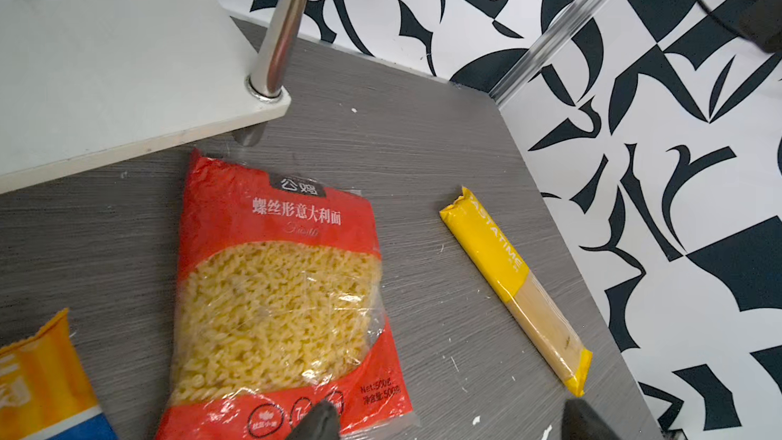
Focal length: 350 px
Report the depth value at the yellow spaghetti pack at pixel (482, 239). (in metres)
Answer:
Roughly 0.489 m.
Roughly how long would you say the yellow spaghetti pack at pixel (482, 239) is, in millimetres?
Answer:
I'd guess 301 mm.
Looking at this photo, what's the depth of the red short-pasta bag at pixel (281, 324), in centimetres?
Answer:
I'd estimate 26.4 cm.
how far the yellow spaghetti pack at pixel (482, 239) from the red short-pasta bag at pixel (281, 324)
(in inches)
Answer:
Close to 11.4 in.
